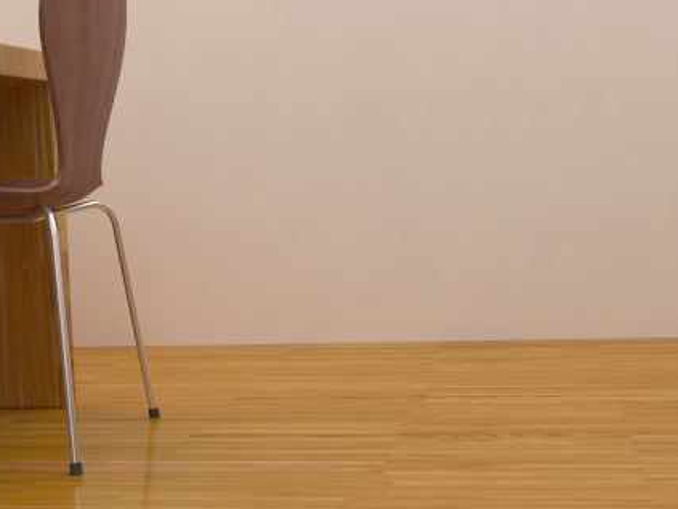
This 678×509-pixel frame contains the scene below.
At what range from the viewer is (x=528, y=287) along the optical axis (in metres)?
3.05

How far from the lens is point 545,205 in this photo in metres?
3.03

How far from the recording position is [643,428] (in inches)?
82.5

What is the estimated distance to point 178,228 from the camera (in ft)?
10.3

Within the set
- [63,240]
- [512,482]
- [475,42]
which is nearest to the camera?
[512,482]

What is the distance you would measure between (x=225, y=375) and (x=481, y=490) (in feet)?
3.41

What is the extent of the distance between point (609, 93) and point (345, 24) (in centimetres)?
57

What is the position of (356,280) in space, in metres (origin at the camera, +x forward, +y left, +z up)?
(3.10, -0.04, -0.06)

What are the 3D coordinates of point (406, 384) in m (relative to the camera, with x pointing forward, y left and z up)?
(2.54, -0.12, -0.23)

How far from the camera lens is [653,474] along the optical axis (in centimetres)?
181

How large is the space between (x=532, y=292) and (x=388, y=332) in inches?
12.6

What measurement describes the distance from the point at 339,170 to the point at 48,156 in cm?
86

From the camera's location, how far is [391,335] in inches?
122

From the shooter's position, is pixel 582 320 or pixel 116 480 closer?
pixel 116 480

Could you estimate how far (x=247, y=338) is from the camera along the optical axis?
3138mm

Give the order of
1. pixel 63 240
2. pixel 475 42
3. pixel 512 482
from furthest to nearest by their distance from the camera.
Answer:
pixel 475 42
pixel 63 240
pixel 512 482

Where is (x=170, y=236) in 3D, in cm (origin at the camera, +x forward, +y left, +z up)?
(314, 37, 4)

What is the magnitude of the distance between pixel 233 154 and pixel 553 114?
691 mm

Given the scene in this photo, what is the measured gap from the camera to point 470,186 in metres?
3.05

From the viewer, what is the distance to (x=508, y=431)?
6.90 feet

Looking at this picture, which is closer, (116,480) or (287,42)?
(116,480)

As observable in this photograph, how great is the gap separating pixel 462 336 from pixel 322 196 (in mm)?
427

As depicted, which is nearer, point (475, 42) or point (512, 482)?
point (512, 482)
